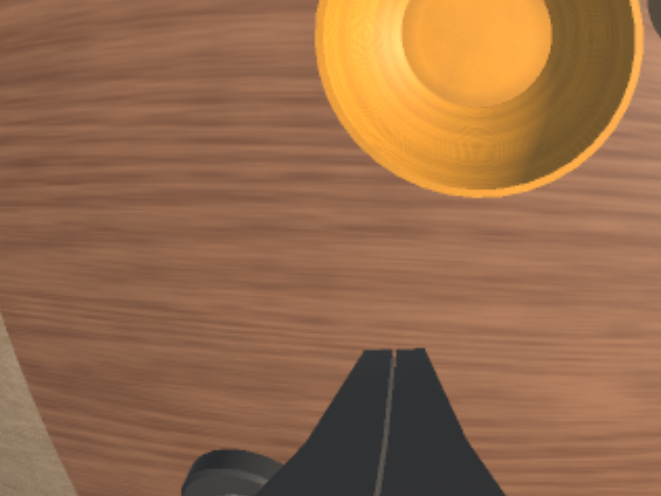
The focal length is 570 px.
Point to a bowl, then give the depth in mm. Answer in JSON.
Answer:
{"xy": [478, 38], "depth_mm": 211}

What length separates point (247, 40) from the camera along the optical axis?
9.18 inches

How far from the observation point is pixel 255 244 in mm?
275

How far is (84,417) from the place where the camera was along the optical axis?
0.360 m

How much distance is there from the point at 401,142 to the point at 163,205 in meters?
0.127

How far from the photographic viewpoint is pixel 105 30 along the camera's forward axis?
242 mm

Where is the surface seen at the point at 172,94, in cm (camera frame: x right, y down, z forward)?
(-7.4, -6.9, 25.0)

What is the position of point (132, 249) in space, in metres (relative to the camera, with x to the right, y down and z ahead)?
(-0.104, 0.000, 0.290)

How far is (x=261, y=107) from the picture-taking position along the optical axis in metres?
0.245

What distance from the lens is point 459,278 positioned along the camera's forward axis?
10.29 inches

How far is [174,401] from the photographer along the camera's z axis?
0.333 m

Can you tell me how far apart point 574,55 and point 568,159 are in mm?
44

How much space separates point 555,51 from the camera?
0.204m
